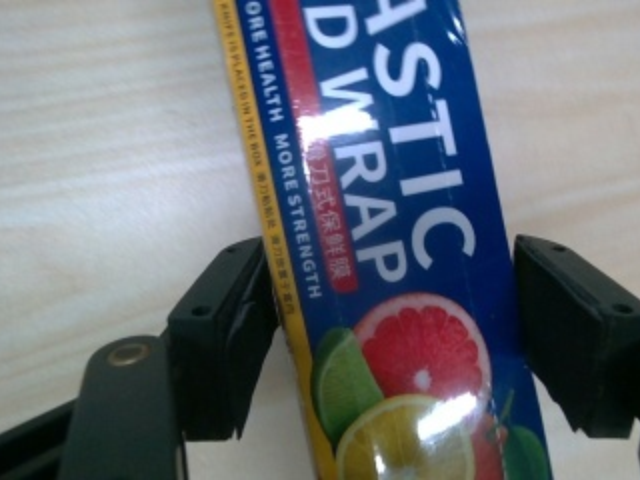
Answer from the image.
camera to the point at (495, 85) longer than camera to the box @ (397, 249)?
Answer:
yes
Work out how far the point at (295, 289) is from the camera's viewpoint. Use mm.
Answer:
Roughly 83 millimetres from the viewpoint.
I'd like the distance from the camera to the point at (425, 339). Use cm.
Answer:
The depth is 8.1 centimetres.
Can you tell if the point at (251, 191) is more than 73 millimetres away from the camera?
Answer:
yes
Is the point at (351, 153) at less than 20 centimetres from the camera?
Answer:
yes
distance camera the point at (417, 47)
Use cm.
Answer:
It's about 8.5 centimetres away.
